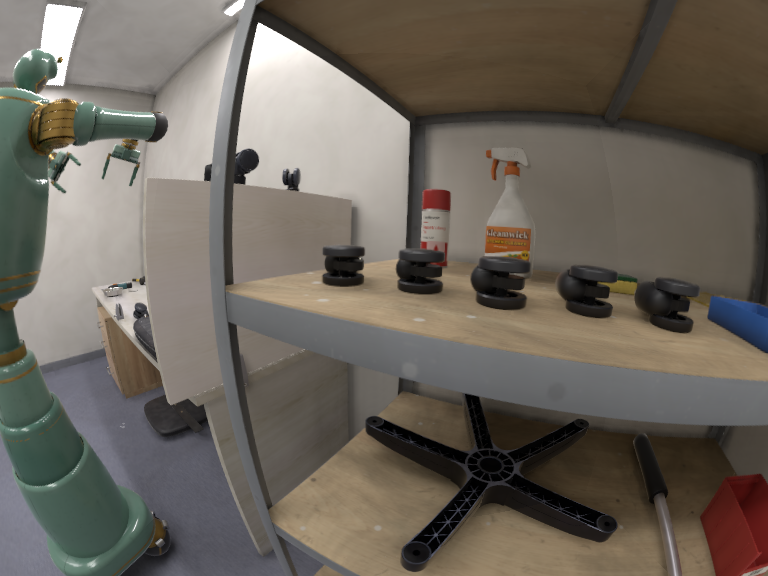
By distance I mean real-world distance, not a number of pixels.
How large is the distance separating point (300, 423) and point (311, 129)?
3.591 feet

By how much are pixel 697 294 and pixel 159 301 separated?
81.2 centimetres

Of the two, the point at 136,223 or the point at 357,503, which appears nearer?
the point at 357,503

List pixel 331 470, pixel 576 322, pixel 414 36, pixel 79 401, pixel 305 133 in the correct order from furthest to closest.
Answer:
pixel 79 401 > pixel 305 133 > pixel 331 470 > pixel 414 36 > pixel 576 322

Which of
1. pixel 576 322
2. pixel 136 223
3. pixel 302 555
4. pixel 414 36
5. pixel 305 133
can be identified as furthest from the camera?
pixel 136 223

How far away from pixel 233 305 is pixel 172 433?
1560mm

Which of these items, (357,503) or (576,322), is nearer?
(576,322)

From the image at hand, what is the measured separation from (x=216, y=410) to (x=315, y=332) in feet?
1.74

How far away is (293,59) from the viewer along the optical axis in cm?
106.5

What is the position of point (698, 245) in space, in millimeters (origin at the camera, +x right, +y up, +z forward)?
(884, 120, 500)

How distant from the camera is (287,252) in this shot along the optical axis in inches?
30.12

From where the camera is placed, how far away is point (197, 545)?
67.0 cm

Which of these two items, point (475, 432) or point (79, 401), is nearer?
point (475, 432)

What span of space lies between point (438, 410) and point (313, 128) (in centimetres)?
113.7

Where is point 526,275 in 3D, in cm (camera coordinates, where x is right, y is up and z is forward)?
(27.9, 2.4, 54.0)

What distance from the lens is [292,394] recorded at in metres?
0.84

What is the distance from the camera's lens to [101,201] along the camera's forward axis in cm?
179.1

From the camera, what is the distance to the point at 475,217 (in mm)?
828

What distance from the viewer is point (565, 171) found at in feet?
2.23

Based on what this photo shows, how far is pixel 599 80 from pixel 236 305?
2.648ft

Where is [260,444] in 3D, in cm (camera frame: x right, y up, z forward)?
(-35.4, -44.9, 72.7)

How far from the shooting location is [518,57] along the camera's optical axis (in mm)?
430

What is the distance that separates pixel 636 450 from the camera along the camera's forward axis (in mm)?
532
